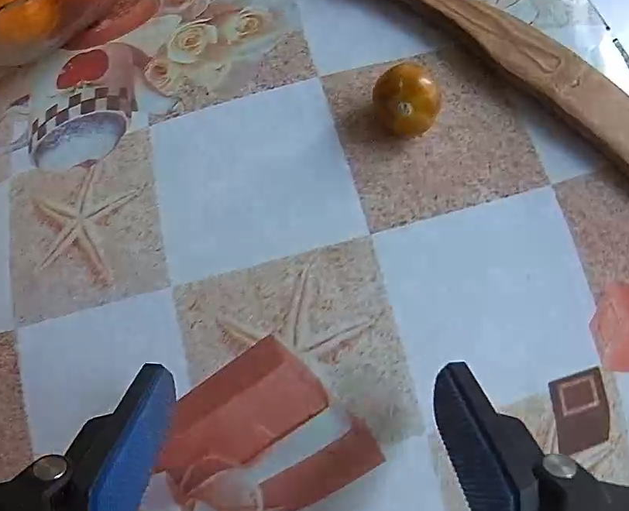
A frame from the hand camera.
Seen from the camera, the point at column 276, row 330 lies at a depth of 145 millimetres.
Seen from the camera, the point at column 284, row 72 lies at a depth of 169 millimetres.
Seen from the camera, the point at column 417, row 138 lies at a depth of 158 millimetres.
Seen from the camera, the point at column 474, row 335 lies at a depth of 139 millimetres.
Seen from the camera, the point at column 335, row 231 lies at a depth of 151 millimetres.
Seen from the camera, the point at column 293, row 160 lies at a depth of 159 millimetres.
